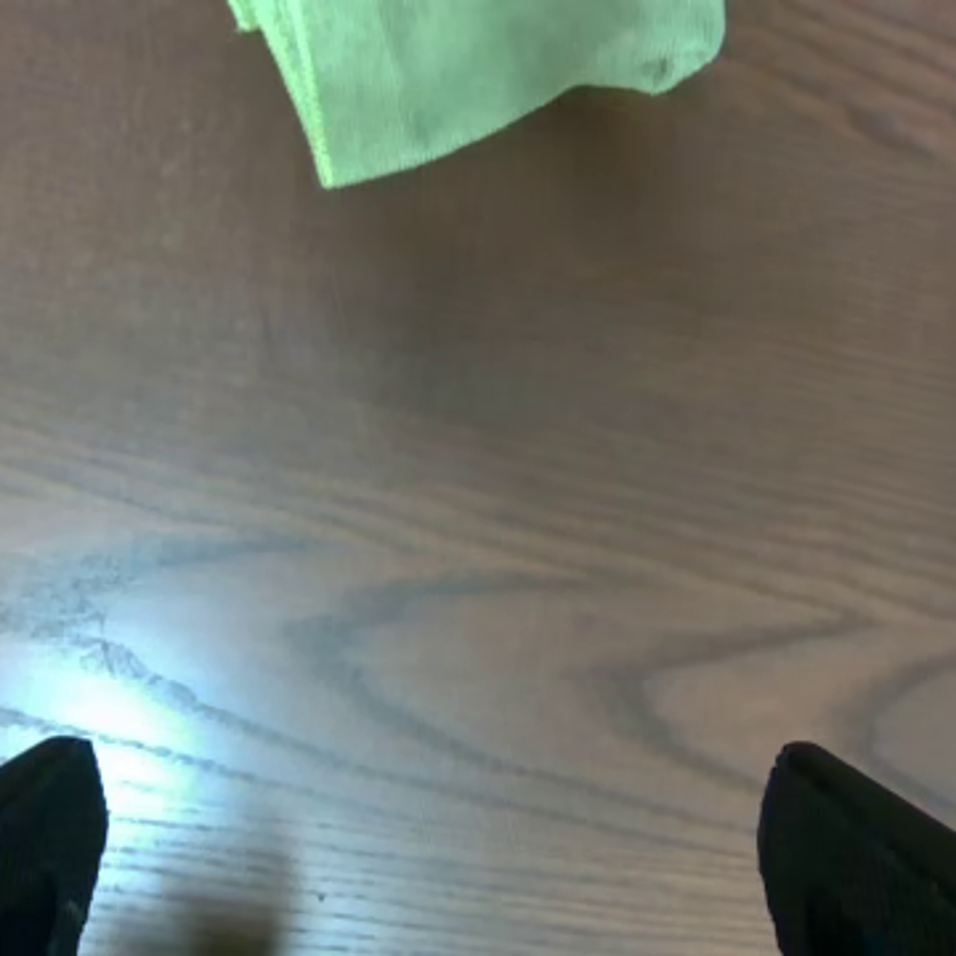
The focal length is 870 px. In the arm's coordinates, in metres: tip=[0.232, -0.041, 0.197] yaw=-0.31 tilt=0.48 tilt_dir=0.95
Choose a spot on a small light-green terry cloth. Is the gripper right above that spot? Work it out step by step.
Small light-green terry cloth: pixel (412, 75)
Going straight down, the gripper lands at: (326, 572)
Gap right in the image ≈ 0.027 m
Gap up in the image ≈ 0.169 m
Image right, in the arm's axes = (cos(yaw), sin(yaw)) = (cos(-0.31), sin(-0.31)) = (0.952, -0.305)
Image up, in the arm's axes = (-sin(yaw), cos(yaw)) = (0.305, 0.952)
Move = gap right × image right + gap up × image up = 0.027 × (0.952, -0.305) + 0.169 × (0.305, 0.952) = (0.077, 0.153) m
Target = tip + move = (0.232, -0.041) + (0.077, 0.153) = (0.309, 0.112) m
Length of the move = √(0.077² + 0.153²) = 0.171 m
Lined up (within 0.02 m)? 0.171 ≥ 0.02, so no
